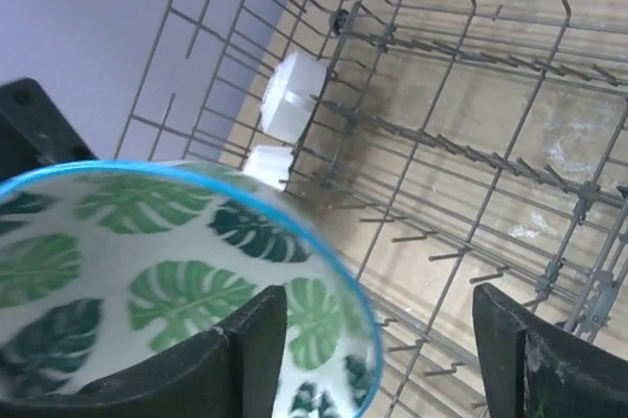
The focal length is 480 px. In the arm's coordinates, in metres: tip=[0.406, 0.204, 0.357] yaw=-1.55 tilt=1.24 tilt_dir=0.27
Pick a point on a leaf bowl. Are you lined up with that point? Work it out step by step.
Leaf bowl: at (117, 259)
Spot straight below the gripper: (601, 340)
Error right in the image ~ -0.086 m
Error up in the image ~ 0.014 m
Image right, in the arm's axes = (cos(yaw), sin(yaw)) = (cos(-1.55), sin(-1.55)) = (0.021, -1.000)
Image up, in the arm's axes = (-sin(yaw), cos(yaw)) = (1.000, 0.021)
Move = error right * image right + error up * image up = -0.086 * (0.021, -1.000) + 0.014 * (1.000, 0.021) = (0.012, 0.086) m
New position = tip + move = (0.406, 0.204) + (0.012, 0.086) = (0.418, 0.290) m
Length of the move = sqrt(0.012**2 + 0.086**2) = 0.087 m
Lined up (within 0.02 m)? 0.087 >= 0.02, so no
